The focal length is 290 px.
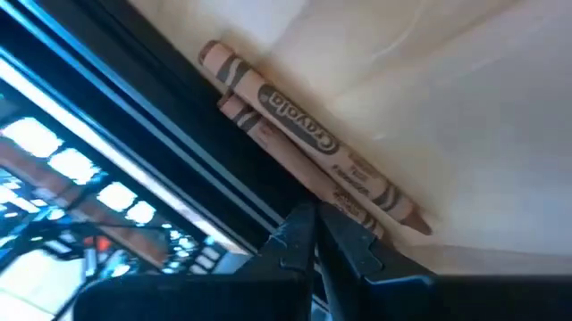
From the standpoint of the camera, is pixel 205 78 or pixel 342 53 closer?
pixel 342 53

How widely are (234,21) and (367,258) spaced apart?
7.4 cm

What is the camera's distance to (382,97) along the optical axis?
0.260 ft

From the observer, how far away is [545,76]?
0.185ft

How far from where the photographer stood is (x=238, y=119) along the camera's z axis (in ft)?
0.357

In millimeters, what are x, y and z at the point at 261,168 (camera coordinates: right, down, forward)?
(-11, 2, 123)

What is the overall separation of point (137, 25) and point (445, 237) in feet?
0.465

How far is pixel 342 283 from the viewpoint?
71 millimetres

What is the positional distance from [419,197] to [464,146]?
0.103 feet

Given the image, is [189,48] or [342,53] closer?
[342,53]

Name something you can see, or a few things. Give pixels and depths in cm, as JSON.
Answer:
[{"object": "rail", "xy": [170, 169], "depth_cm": 12.8}]

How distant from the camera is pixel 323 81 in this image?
85mm

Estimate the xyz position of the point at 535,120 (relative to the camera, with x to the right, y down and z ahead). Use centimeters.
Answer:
(5.5, -0.9, 6.4)

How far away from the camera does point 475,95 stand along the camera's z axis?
0.066 m

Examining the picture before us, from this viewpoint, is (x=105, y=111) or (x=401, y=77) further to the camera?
(x=105, y=111)

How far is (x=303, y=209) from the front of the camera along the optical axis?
0.097 meters

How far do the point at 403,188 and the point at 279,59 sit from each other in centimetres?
6.3

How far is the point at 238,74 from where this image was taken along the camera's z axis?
0.095 m
